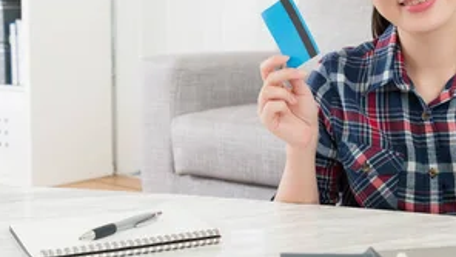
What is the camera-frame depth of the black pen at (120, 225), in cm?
82.8
